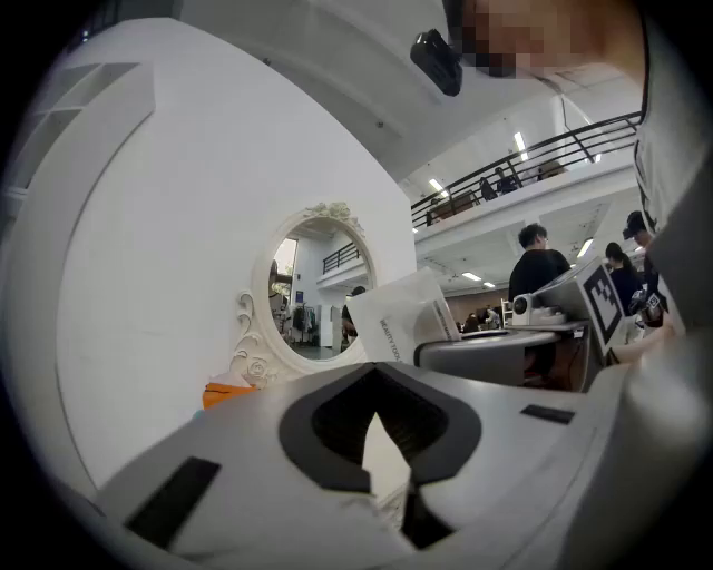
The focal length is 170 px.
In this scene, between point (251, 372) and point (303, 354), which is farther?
point (303, 354)

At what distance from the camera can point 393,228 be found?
978 mm

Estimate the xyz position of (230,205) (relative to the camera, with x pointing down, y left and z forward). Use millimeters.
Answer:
(-265, 451, 455)

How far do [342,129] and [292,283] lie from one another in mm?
1019

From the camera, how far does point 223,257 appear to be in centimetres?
43.3

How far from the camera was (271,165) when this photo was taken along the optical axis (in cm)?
55.3

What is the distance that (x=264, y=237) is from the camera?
1.696 ft

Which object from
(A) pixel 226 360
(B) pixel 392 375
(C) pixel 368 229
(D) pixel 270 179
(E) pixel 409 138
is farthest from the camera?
(E) pixel 409 138

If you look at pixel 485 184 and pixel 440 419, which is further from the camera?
pixel 485 184

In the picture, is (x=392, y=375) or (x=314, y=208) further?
(x=314, y=208)

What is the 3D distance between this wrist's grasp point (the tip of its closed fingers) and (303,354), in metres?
0.534

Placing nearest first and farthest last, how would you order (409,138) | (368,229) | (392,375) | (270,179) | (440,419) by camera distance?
1. (440,419)
2. (392,375)
3. (270,179)
4. (368,229)
5. (409,138)

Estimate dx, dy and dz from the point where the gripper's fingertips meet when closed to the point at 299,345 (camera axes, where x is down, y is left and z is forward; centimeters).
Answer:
(16.9, 23.2, 44.2)

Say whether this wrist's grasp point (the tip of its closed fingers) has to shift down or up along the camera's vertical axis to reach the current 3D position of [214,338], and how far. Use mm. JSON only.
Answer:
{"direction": "down", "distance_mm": 112}

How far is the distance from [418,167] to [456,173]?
2.529ft

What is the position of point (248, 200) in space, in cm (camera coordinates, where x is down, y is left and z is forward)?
(-29.3, 40.4, 49.6)

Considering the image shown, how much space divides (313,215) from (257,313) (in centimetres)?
41.3

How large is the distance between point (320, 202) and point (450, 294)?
5004mm

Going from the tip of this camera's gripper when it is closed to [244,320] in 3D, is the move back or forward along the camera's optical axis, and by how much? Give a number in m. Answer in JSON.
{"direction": "forward", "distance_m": 0.332}

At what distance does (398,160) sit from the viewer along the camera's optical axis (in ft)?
8.713

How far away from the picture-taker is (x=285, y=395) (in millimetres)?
63

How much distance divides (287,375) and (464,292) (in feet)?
17.024

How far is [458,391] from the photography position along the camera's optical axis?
0.061 m

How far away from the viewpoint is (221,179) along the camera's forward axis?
43.4 centimetres

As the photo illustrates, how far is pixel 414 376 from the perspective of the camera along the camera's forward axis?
0.085 m

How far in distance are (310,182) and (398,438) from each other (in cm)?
82.8

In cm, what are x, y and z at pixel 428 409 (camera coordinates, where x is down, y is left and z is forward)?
(5.4, -2.8, 5.9)
